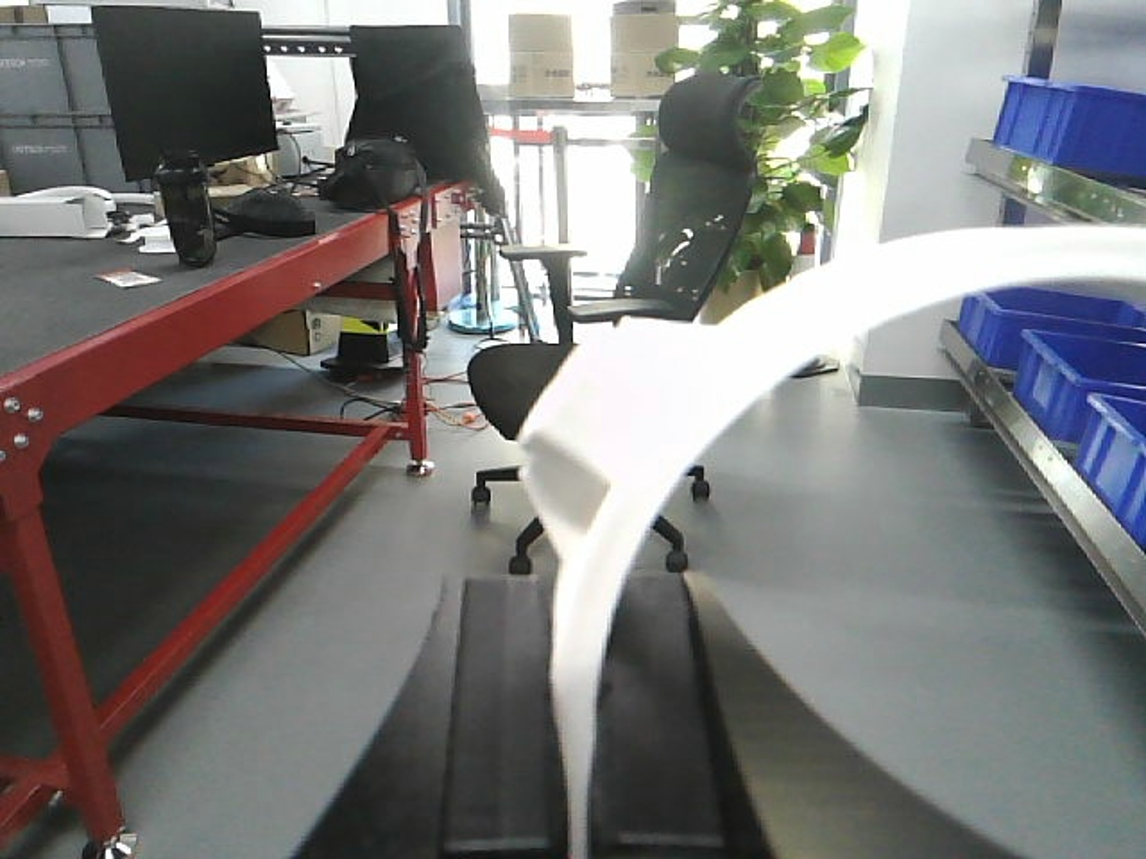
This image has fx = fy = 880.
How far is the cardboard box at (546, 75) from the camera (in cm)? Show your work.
Physical size ≈ 22.0 cm
Edge pixels: (511, 75), (572, 75)
Apparent size = 572 - 511 = 61 px
Distance = focal length * physical size / apparent size = 880 * 22.0 / 61 = 317.4 cm
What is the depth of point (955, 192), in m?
2.554
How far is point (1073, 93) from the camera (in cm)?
181.7
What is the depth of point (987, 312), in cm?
229.3
